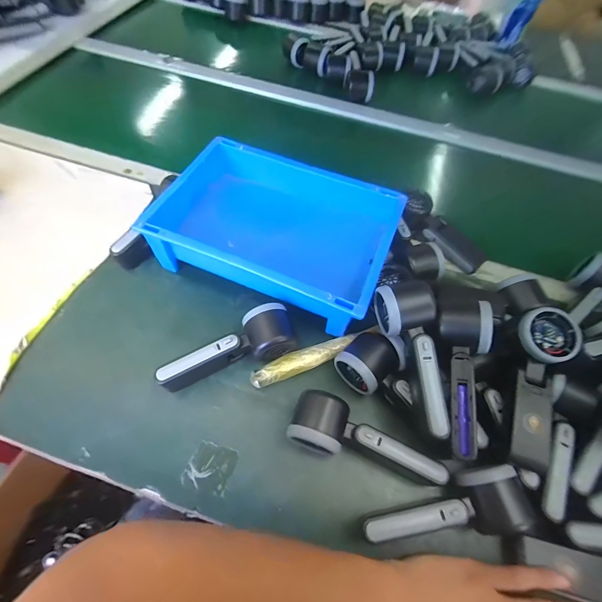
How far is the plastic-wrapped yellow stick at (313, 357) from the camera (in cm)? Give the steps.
Edges: (250, 375), (364, 332)
Physical span ≈ 15.5 cm
Apparent span = √((364 − 250)² + (375 − 332)²) = 122 px
Focal length ≈ 330 px
Depth = focal length × physical span ÷ apparent span = 330 × 15.5 ÷ 122 = 41.9 cm
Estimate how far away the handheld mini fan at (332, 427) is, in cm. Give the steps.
Edges: (294, 408), (446, 484)
Physical span ≈ 18.3 cm
Apparent span = √((446 − 294)² + (484 − 408)²) = 170 px
Depth = focal length × physical span ÷ apparent span = 330 × 18.3 ÷ 170 = 35.5 cm
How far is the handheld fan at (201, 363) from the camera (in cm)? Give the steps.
Edges: (157, 382), (289, 320)
Physical span ≈ 17.8 cm
Apparent span = √((289 − 157)² + (382 − 320)²) = 146 px
Depth = focal length × physical span ÷ apparent span = 330 × 17.8 ÷ 146 = 40.2 cm
